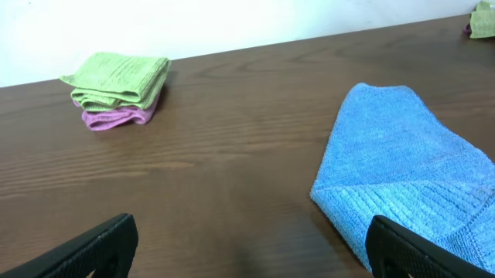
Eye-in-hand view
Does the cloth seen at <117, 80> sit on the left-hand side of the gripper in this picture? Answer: yes
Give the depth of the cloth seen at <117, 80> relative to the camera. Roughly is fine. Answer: 15 inches
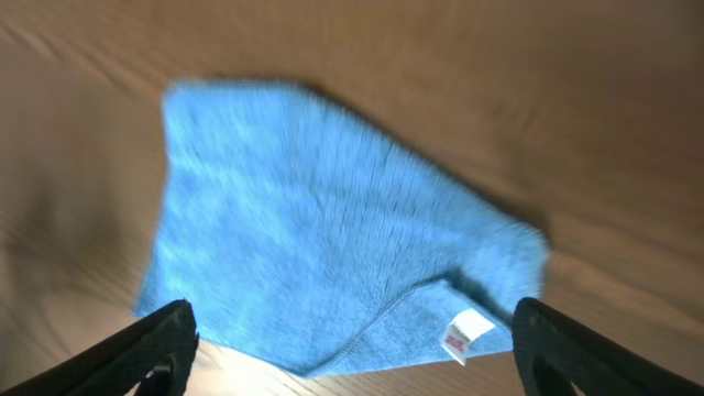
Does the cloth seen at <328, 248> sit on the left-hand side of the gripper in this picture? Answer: yes
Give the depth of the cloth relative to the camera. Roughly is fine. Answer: 11 inches
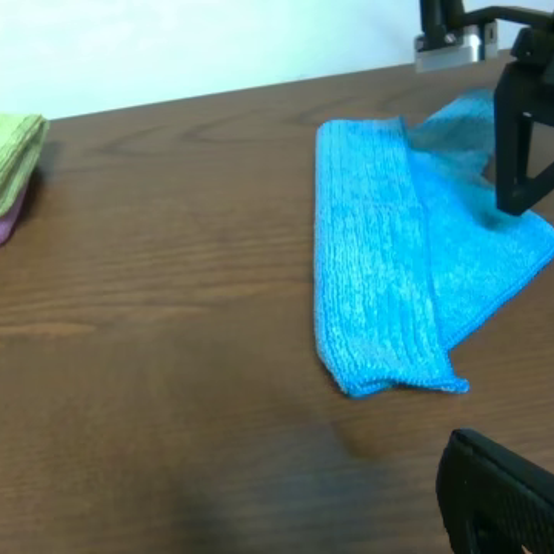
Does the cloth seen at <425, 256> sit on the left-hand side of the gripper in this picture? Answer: no
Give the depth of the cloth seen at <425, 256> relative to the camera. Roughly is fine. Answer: 13 inches
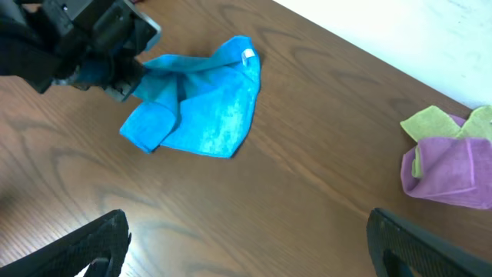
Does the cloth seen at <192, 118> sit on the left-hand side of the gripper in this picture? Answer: yes
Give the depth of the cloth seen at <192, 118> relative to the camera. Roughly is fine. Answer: 18 inches
